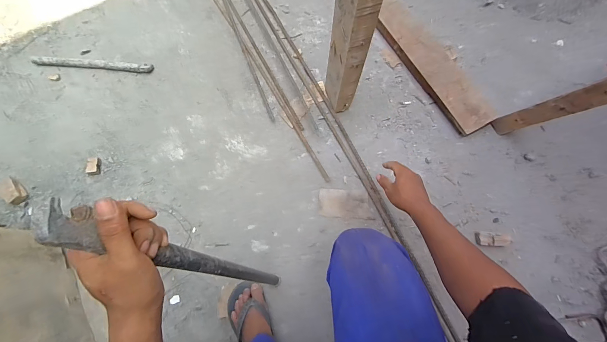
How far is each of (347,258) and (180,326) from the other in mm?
548

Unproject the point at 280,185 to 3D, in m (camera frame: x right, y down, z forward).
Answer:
(-0.071, 0.044, 0.895)

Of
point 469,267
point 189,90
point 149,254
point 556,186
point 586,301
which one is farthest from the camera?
point 189,90

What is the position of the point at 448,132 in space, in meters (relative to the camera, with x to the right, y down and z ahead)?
(0.454, -0.120, 0.918)

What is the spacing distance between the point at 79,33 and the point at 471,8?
4.682ft

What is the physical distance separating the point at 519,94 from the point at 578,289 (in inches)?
23.34

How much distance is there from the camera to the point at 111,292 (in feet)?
0.859

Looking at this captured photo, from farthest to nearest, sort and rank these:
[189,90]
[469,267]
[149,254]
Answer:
[189,90] → [469,267] → [149,254]

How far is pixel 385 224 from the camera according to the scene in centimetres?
84.2

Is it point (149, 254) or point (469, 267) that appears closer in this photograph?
point (149, 254)

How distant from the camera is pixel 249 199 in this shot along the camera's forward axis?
89.0 cm

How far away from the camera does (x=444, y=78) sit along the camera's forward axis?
90.6 centimetres

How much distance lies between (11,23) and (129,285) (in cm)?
144.6

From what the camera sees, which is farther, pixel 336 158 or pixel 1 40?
pixel 1 40

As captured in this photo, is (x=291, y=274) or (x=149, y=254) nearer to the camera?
(x=149, y=254)

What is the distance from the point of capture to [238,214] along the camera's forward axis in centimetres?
88.2

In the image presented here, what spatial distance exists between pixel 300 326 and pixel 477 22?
112.8 cm

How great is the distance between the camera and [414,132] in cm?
93.0

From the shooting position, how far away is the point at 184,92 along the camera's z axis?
3.298 feet

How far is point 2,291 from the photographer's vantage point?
0.625 meters

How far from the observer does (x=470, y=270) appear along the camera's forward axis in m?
0.437

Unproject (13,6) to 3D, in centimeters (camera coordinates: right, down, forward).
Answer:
(-113.7, -64.3, 114.7)

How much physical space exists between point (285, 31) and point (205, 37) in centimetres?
29.2
